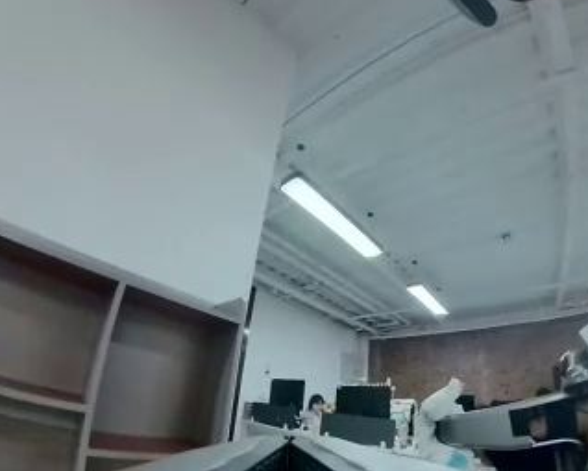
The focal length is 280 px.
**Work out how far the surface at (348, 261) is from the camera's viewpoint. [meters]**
3.53 m

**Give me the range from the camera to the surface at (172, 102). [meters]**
0.78 m

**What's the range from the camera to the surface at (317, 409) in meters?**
2.67 m

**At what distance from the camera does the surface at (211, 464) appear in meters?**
0.07 m

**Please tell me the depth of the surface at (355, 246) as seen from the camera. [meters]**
2.47 m

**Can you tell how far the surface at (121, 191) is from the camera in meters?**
0.59 m

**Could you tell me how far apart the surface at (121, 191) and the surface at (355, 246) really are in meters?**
2.11 m

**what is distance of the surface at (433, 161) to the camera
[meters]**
2.13 m

